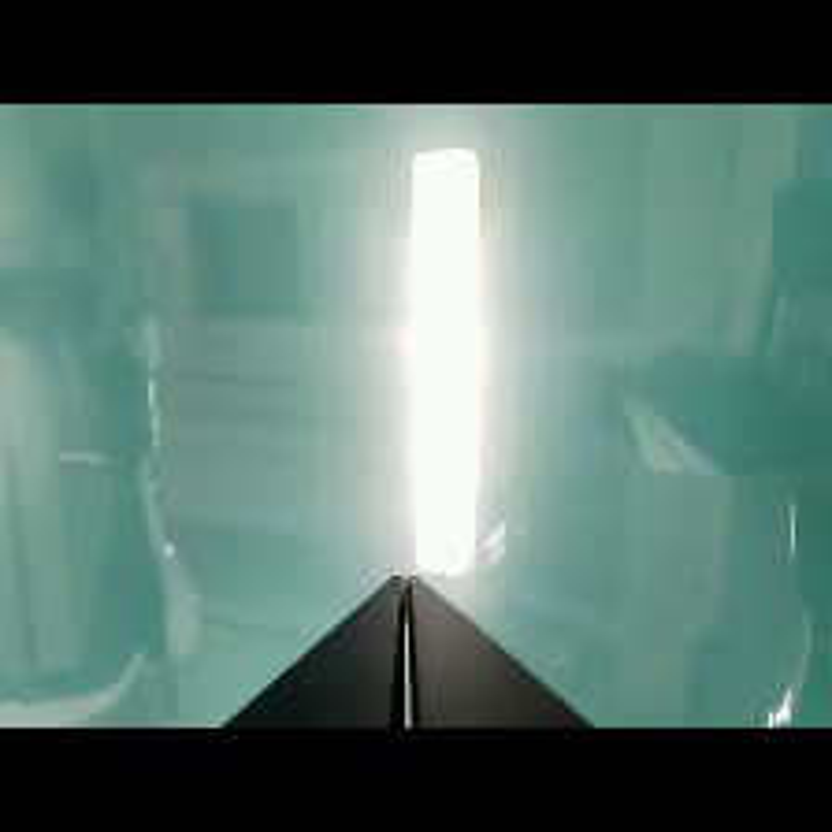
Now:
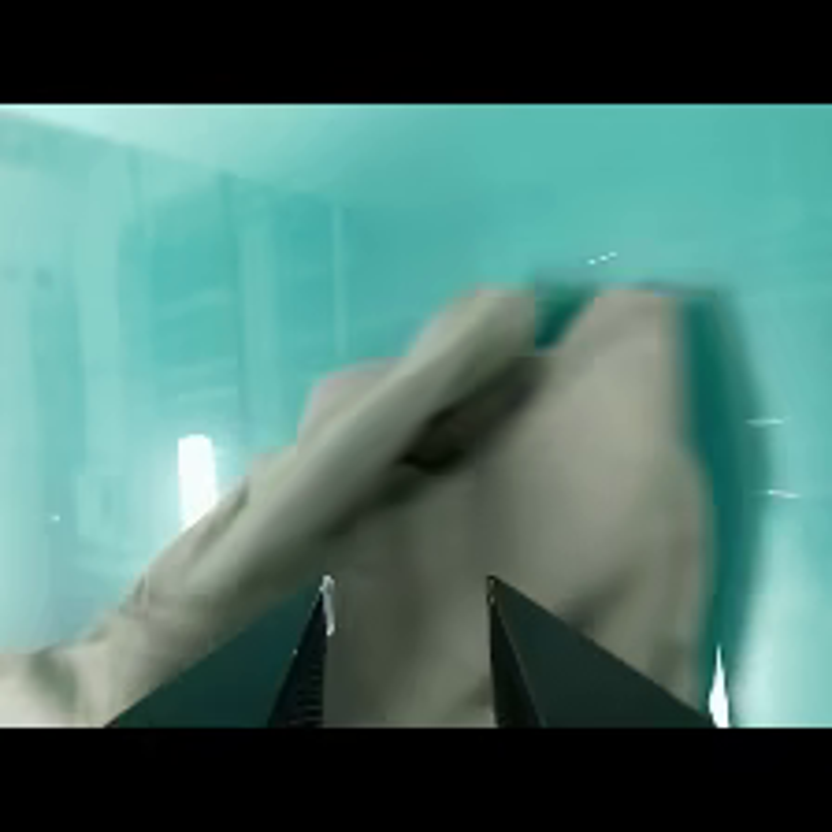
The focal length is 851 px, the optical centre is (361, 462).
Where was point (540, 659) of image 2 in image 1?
on the gripper
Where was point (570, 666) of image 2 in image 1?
on the gripper
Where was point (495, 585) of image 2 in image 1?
on the gripper
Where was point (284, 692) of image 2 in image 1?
on the gripper
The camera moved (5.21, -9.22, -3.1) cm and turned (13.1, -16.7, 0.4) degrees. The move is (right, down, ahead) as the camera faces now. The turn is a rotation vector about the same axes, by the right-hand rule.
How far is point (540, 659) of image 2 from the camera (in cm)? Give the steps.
Same point in image 1: it moves with the camera, so can't triangulate
Estimated depth ≈ 12.4 cm
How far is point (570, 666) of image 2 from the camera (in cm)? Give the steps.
Same point in image 1: it moves with the camera, so can't triangulate
Estimated depth ≈ 12.1 cm
